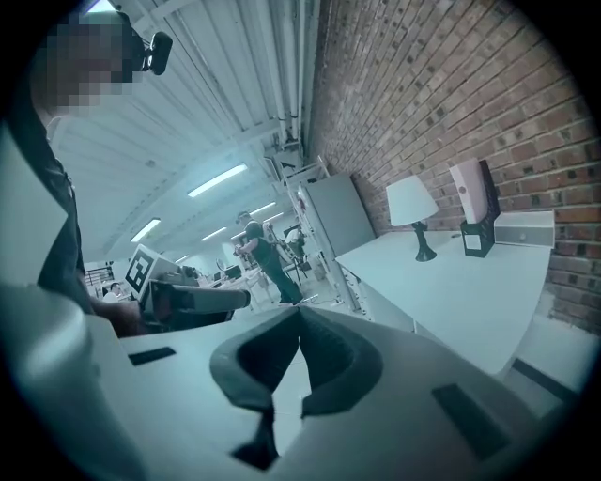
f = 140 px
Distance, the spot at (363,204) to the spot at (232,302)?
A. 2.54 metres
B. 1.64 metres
B. 1.64 metres

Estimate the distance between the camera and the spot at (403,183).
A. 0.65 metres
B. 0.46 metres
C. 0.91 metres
B. 0.46 metres

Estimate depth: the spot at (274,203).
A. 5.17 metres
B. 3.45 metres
B. 3.45 metres

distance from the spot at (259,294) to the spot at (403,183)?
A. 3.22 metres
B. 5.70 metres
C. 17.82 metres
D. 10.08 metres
A. 3.22 metres

